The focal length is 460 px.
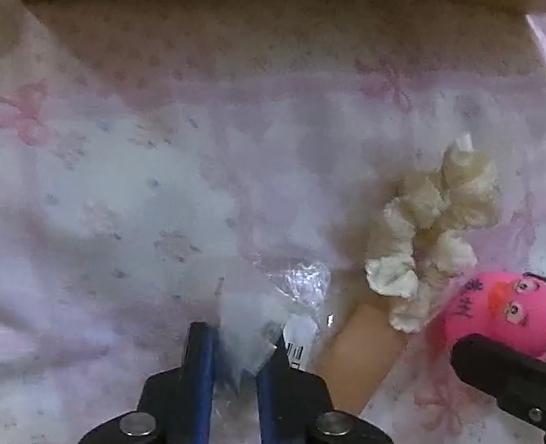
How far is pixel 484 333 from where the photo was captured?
13.9cm

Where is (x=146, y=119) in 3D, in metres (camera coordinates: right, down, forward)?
(-0.038, -0.031, 0.131)

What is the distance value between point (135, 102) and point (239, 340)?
0.251 feet

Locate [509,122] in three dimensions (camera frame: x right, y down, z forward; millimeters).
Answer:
(108, -44, 184)

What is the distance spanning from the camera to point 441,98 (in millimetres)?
173

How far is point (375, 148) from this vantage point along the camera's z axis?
0.520 ft

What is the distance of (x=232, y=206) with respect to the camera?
0.136 meters

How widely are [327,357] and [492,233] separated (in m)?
0.090

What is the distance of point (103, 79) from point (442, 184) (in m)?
0.114

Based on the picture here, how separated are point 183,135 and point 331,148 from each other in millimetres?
50

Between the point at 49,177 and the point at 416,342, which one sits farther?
the point at 416,342

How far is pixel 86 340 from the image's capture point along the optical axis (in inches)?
4.54

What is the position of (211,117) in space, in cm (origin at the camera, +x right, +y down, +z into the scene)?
(-1.9, -3.3, 13.9)

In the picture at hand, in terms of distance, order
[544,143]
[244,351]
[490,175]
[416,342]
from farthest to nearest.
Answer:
[544,143] → [416,342] → [490,175] → [244,351]

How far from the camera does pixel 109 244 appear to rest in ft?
0.387

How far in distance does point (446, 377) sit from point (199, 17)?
0.163 metres

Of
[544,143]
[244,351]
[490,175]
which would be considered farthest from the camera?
[544,143]

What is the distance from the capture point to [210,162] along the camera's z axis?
13.6 cm

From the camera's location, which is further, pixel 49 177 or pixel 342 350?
pixel 342 350

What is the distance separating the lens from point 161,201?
126mm

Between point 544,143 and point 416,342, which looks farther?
point 544,143

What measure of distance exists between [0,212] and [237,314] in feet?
0.232

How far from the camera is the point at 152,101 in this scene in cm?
13.3
